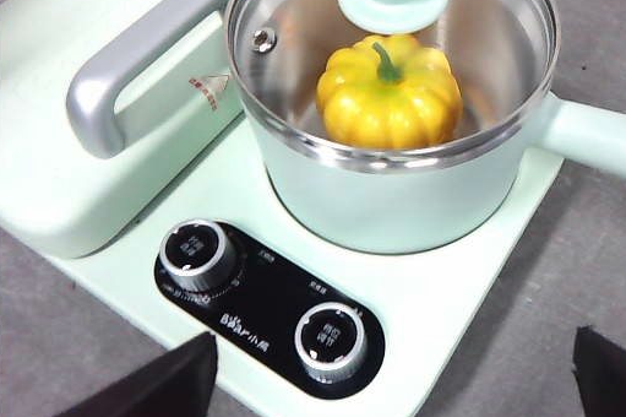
Input: Is the pumpkin located within 1.1 centimetres of the gripper's pointing line? True or false?
Output: false
Input: Hey, how would you shift the small steamer @ (397,187) so it ends up where the pumpkin @ (390,93) is? Use the camera's left/right, up/down and forward/back. No need to be exact.
Output: 0 centimetres to the left; 5 centimetres up; 5 centimetres forward
